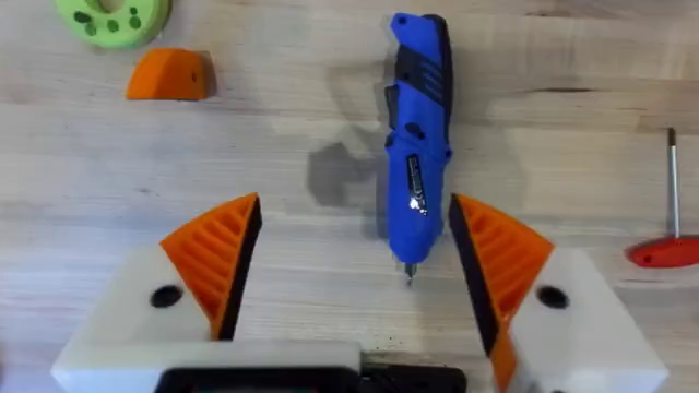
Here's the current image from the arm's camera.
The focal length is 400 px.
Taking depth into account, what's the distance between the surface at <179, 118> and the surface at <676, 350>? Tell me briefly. Straight line: 53 cm.
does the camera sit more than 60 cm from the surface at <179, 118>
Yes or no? no
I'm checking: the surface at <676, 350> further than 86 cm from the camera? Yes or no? no
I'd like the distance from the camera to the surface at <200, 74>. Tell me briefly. It's about 33 cm away.
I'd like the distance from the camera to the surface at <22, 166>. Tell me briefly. It's roughly 37 cm from the lens.
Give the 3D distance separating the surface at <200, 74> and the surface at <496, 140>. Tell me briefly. 26 cm or so.
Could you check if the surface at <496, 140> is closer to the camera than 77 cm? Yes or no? yes
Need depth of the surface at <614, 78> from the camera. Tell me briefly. Close to 34 cm.
